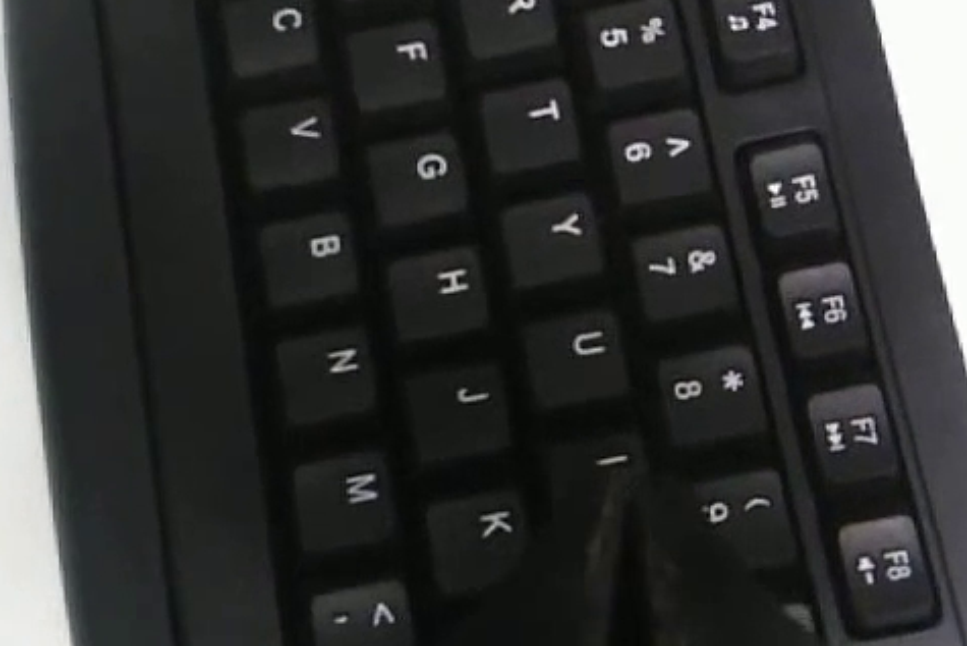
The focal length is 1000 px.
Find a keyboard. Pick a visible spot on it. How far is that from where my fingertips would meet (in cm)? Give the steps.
Where the fingertips would meet: pixel (629, 599), depth: about 12.0 cm
Keyboard: pixel (457, 194), depth: about 15.7 cm
Ahead = object depth - fingertip depth = 15.7 - 12.0 = 3.7 cm
Right of the fingertips: about -2.7 cm
Down from the fingertips: about -5.3 cm
Total distance = sqrt(ahead^2 + right^2 + down^2) = sqrt(3.7^2 + (-2.7)^2 + (-5.3)^2) = 7.0 cm
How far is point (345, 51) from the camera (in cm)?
16.3
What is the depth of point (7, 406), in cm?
17.2
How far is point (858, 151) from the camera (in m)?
0.16
